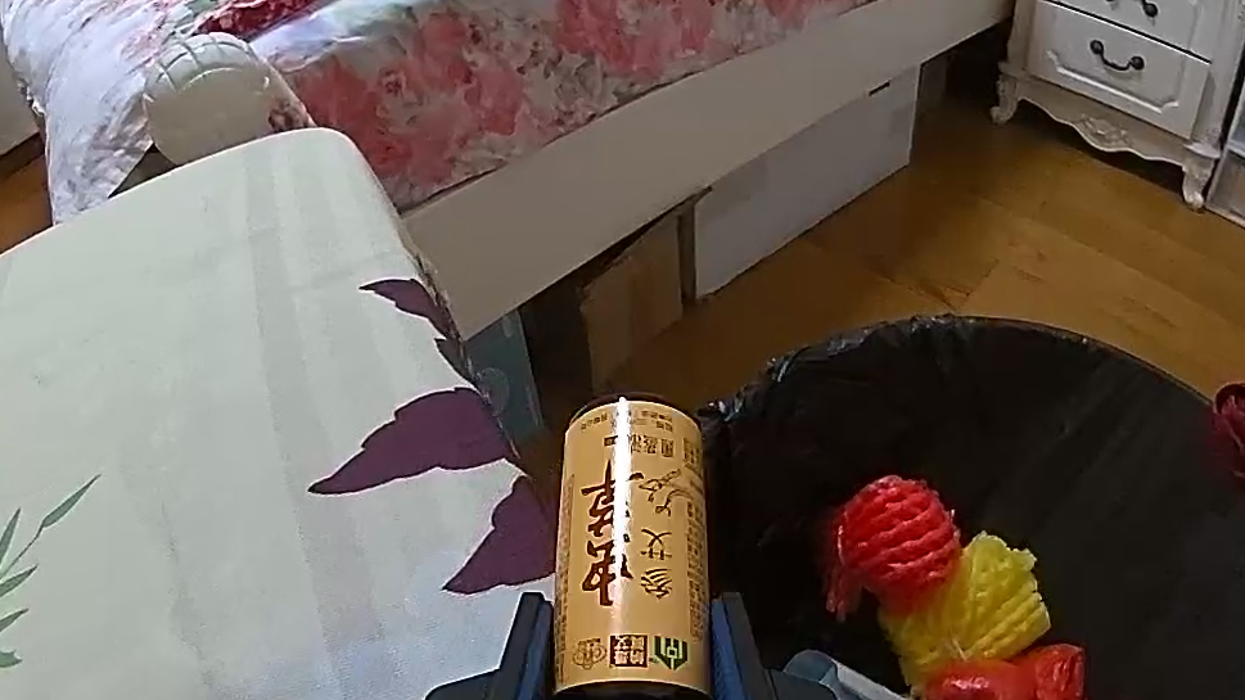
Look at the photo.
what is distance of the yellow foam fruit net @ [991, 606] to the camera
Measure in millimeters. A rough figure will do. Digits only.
284
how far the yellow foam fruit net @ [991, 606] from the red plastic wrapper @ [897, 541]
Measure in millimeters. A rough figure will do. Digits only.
52
